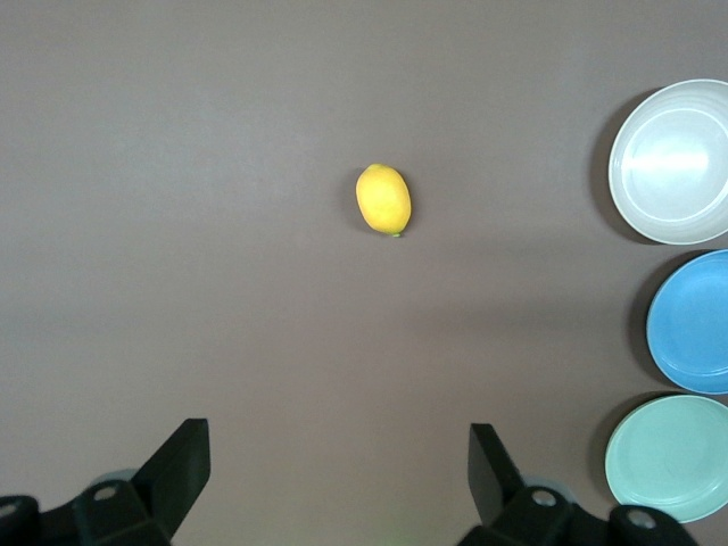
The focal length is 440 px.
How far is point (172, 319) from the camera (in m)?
0.612
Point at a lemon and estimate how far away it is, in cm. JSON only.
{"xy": [382, 193], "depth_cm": 51.3}
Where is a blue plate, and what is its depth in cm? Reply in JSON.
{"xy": [688, 309], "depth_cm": 58.7}
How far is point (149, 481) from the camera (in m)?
0.115
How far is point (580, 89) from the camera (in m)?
0.546
